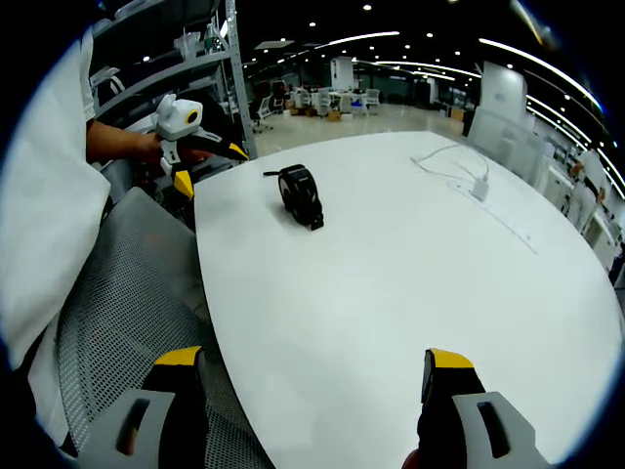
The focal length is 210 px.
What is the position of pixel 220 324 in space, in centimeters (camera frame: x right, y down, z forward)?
(-11.4, 9.2, 21.9)

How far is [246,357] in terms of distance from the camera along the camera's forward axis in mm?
191

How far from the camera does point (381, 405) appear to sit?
5.87 inches

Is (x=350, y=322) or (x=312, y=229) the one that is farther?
(x=312, y=229)

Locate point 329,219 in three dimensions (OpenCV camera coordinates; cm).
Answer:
(2.4, -4.8, 34.3)

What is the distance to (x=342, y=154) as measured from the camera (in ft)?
1.806

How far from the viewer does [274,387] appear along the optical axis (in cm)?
16.9

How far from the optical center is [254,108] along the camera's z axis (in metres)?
3.483

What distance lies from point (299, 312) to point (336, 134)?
10.755ft

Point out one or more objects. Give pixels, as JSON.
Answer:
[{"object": "grey mesh chair", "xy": [127, 282]}]

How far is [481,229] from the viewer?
1.017ft

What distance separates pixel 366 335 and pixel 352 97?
477.0 centimetres

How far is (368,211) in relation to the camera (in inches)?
13.93

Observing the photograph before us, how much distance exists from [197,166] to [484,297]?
1.209 m

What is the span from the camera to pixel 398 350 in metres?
0.188

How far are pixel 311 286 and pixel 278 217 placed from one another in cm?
15.5

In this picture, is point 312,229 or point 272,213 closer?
point 312,229
